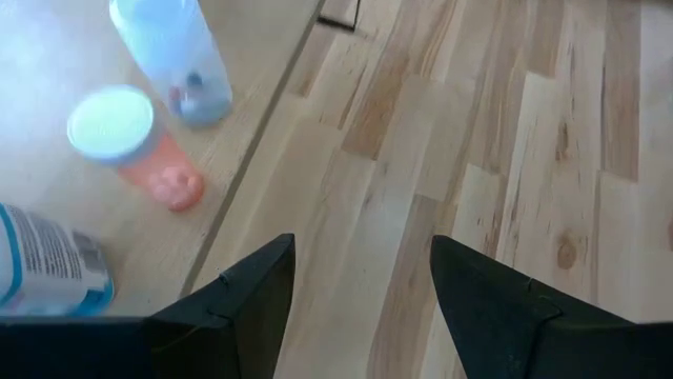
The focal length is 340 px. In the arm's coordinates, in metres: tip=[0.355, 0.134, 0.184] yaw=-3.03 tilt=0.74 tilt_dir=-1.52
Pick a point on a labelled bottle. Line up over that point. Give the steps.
Labelled bottle: at (47, 267)
Spot straight below the gripper: (339, 303)
Error right in the image ≈ -0.105 m
Error up in the image ≈ -0.004 m
Image right, in the arm's axes = (cos(yaw), sin(yaw)) = (cos(-3.03), sin(-3.03)) = (-0.994, -0.111)
Image up, in the arm's axes = (-sin(yaw), cos(yaw)) = (0.111, -0.994)
Move = error right * image right + error up * image up = -0.105 * (-0.994, -0.111) + (-0.004) * (0.111, -0.994) = (0.104, 0.016) m
Target = tip + move = (0.355, 0.134) + (0.104, 0.016) = (0.459, 0.150) m
Length of the move = sqrt(0.104^2 + 0.016^2) = 0.105 m
Lined up to begin with (within 0.02 m)? 0.105 >= 0.02, so no
